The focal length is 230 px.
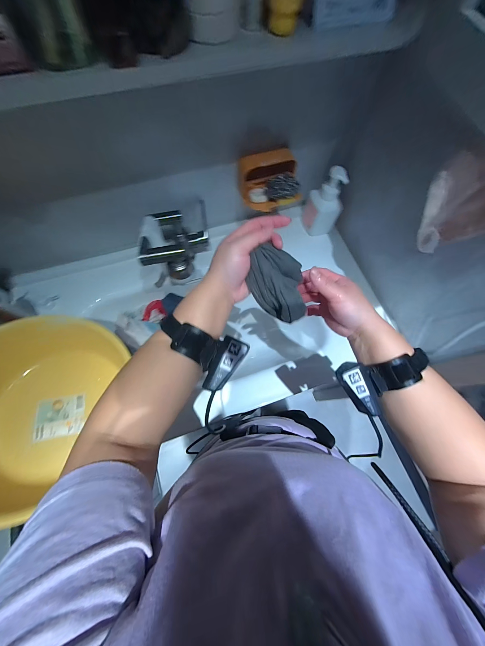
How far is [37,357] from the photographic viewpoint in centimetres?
54.0

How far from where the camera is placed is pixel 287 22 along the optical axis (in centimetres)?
29.5

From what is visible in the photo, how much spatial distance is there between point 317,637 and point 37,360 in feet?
2.17

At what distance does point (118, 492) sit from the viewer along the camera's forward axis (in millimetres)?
183

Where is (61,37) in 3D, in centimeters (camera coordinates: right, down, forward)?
(-18.7, -29.5, 24.2)

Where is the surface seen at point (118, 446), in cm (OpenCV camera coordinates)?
(-11.8, 11.8, 22.3)

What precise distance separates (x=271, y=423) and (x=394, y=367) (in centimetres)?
22.3

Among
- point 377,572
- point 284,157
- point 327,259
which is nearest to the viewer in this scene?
point 377,572

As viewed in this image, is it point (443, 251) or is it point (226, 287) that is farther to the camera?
point (443, 251)

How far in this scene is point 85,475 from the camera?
0.19 m

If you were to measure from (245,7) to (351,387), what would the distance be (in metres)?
0.48

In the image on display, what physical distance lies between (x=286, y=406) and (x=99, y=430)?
1.16 metres

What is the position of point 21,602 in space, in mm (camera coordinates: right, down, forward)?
(-120, 152, 127)

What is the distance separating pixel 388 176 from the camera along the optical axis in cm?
49.9

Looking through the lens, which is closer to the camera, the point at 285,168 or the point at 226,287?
the point at 226,287

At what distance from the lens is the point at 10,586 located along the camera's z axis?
0.14m

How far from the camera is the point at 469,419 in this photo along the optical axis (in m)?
0.26

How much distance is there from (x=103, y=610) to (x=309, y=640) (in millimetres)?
119

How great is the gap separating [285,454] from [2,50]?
20.34 inches

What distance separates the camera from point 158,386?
244 mm

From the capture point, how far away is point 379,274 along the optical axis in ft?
1.99

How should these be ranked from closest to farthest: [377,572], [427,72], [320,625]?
1. [320,625]
2. [377,572]
3. [427,72]

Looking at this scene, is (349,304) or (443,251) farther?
(443,251)
